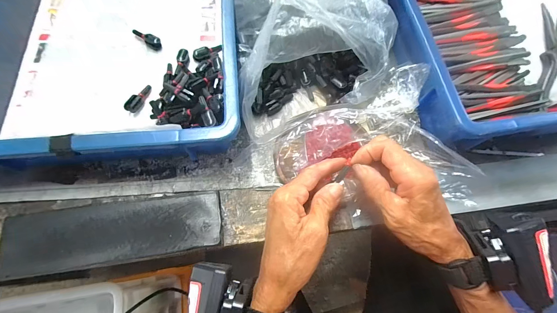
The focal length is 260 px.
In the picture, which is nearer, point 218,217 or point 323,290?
point 218,217

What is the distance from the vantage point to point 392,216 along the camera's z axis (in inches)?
8.63

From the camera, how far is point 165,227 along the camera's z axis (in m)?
0.267

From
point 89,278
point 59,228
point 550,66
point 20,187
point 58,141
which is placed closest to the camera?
point 58,141

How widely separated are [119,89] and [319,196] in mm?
278

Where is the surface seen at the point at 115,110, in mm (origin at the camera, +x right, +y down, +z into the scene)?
(-195, -55, 309)

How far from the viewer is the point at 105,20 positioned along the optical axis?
0.360 meters

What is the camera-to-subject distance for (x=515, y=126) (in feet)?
0.798

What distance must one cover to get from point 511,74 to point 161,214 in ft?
1.377

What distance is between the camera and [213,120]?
0.938ft

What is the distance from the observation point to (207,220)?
272mm

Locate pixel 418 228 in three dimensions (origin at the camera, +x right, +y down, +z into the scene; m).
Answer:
(0.116, 0.060, 0.215)

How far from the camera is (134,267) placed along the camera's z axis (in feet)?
2.939

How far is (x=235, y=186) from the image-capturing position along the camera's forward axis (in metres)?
0.297

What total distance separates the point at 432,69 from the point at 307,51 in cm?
13.6

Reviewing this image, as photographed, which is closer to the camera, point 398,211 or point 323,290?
point 398,211

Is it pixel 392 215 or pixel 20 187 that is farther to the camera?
pixel 20 187

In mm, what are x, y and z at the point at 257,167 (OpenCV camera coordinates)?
(-25, 13, 305)

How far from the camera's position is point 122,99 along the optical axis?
317 millimetres

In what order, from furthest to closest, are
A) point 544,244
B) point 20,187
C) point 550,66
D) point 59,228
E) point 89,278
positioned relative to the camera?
point 89,278
point 550,66
point 20,187
point 59,228
point 544,244

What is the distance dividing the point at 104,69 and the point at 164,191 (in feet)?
0.594

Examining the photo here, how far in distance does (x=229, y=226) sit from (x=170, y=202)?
0.067 metres

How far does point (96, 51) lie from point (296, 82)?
0.265 meters
